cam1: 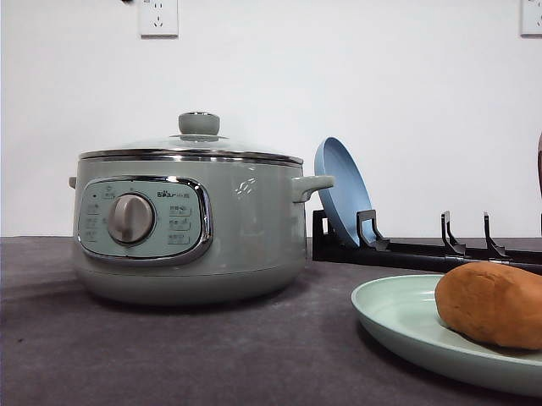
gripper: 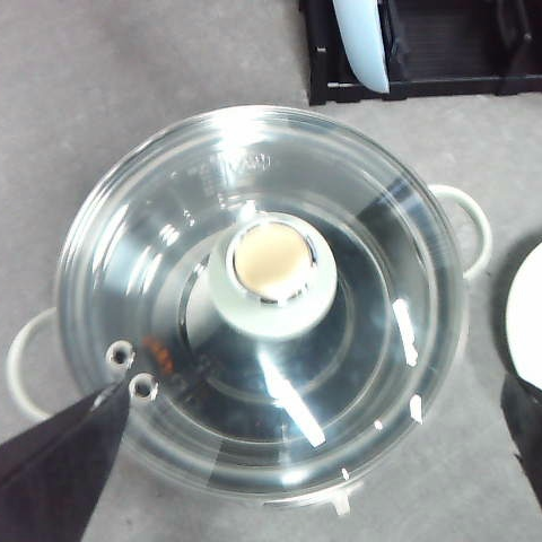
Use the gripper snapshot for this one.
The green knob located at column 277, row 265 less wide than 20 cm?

yes

